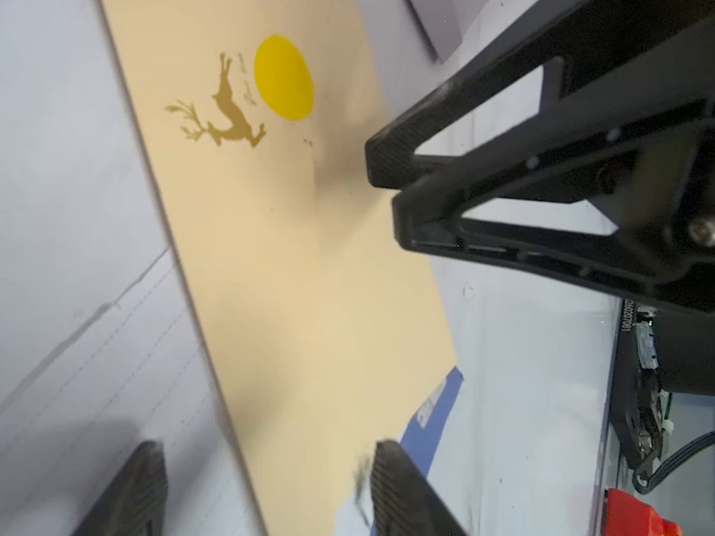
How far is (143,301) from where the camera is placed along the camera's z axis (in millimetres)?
96

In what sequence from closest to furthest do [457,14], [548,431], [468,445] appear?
[468,445] → [457,14] → [548,431]

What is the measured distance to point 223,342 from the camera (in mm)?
112

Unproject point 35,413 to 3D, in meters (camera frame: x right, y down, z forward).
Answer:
(-0.062, 0.027, 0.078)

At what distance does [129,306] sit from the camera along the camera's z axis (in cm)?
9.3

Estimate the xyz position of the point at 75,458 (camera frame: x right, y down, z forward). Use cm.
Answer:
(-5.7, 3.6, 8.4)

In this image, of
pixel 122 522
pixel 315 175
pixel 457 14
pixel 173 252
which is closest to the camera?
pixel 122 522

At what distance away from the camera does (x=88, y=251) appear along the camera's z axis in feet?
0.284

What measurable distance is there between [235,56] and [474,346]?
0.163 m

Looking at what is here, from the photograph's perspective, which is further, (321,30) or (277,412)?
(321,30)

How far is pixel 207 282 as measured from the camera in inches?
4.30

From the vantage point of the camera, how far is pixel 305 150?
0.465 feet

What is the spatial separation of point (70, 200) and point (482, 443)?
0.196 m

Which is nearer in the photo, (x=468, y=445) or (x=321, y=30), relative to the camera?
(x=321, y=30)

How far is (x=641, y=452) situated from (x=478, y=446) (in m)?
0.235

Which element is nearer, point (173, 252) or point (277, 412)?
point (173, 252)

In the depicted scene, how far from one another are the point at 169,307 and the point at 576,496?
0.287m

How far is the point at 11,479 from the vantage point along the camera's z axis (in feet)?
0.245

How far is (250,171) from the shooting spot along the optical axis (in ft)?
0.403

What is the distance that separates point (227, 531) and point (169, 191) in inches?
3.14

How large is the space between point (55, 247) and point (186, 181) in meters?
0.035

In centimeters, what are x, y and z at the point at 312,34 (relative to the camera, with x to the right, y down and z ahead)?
(-1.6, -7.8, 14.9)

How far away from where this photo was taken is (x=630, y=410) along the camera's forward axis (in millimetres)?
384
